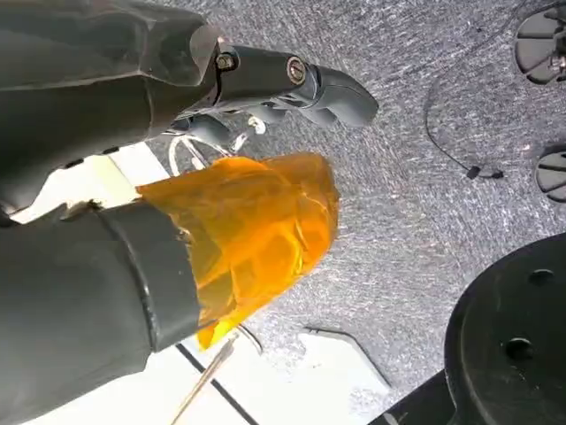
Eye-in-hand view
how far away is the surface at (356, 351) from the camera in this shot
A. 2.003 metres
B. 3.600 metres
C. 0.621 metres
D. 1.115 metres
D
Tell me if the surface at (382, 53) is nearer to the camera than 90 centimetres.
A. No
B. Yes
B
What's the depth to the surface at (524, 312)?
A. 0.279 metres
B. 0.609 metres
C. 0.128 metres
C
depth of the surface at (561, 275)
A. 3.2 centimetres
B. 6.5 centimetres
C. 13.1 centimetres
C
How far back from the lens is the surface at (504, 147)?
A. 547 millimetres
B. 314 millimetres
A
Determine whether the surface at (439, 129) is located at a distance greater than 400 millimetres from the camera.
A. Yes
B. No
A
